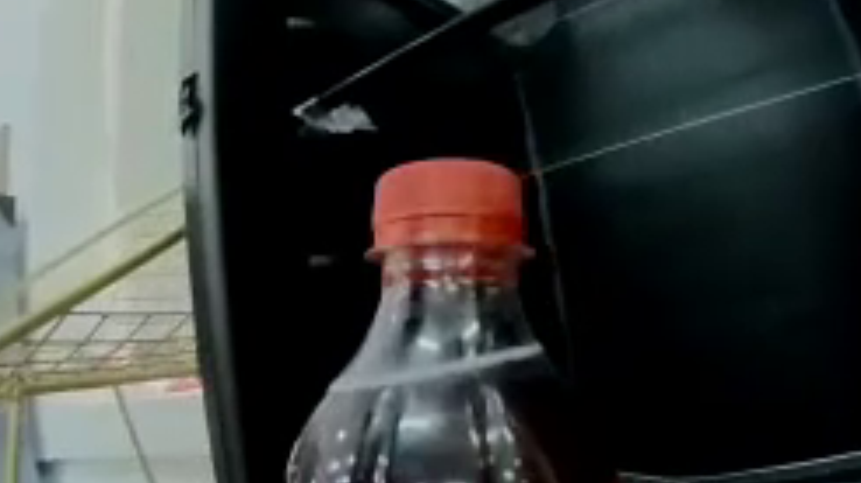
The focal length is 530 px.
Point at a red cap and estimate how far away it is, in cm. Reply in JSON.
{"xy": [439, 197], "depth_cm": 9.1}
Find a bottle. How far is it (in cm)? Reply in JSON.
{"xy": [446, 477], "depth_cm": 7.3}
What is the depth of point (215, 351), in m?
0.219
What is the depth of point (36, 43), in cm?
97.8
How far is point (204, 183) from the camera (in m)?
0.229
